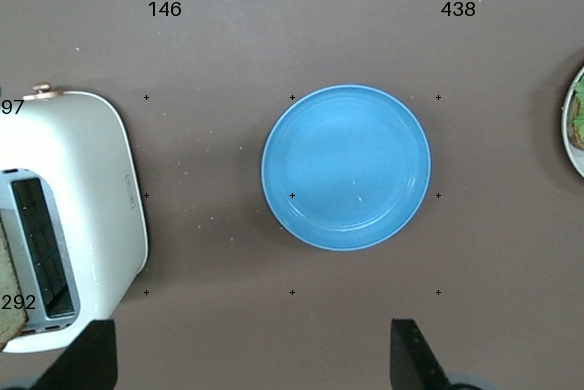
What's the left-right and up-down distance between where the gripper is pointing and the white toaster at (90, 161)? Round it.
left by 0.17 m, up by 0.03 m

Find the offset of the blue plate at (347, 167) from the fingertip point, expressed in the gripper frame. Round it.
right by 0.08 m, up by 0.01 m, forward by 0.39 m

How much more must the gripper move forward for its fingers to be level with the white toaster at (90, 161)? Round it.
0.26 m

